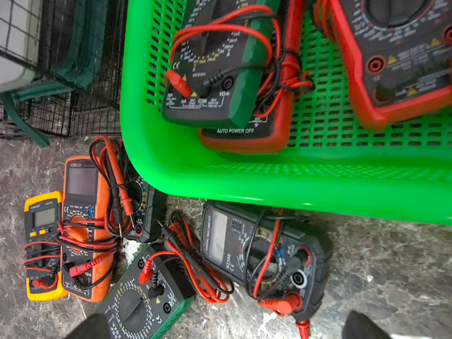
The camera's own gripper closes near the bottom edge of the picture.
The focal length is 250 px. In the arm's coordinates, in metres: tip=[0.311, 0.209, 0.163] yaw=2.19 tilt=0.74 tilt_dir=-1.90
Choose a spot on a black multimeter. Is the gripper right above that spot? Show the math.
Black multimeter: pixel (295, 274)
Going straight down, the gripper lands at: (288, 279)
Offset right in the image: about 0.002 m
Offset up in the image: about 0.001 m
Image right, in the arm's axes = (cos(yaw), sin(yaw)) = (cos(2.19), sin(2.19)) = (-0.580, 0.814)
Image up, in the arm's axes = (-sin(yaw), cos(yaw)) = (-0.814, -0.580)
Move = offset right * image right + offset up * image up = 0.002 * (-0.580, 0.814) + 0.001 * (-0.814, -0.580) = (-0.002, 0.001) m
New position = tip + move = (0.311, 0.209) + (-0.002, 0.001) = (0.309, 0.210) m
Length of the move = sqrt((-0.002)^2 + 0.001^2) = 0.002 m
Lined up (within 0.02 m)? 0.002 < 0.02, so yes
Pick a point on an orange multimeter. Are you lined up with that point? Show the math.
Orange multimeter: pixel (88, 242)
Going straight down, the gripper lands at: (288, 279)
Offset right in the image: about -0.242 m
Offset up in the image: about 0.012 m
Image right, in the arm's axes = (cos(yaw), sin(yaw)) = (cos(2.19), sin(2.19)) = (-0.580, 0.814)
Image up, in the arm's axes = (-sin(yaw), cos(yaw)) = (-0.814, -0.580)
Move = offset right * image right + offset up * image up = -0.242 * (-0.580, 0.814) + 0.012 * (-0.814, -0.580) = (0.131, -0.204) m
New position = tip + move = (0.311, 0.209) + (0.131, -0.204) = (0.442, 0.005) m
Length of the move = sqrt(0.131^2 + (-0.204)^2) = 0.242 m
Lined up (within 0.02 m)? 0.242 >= 0.02, so no
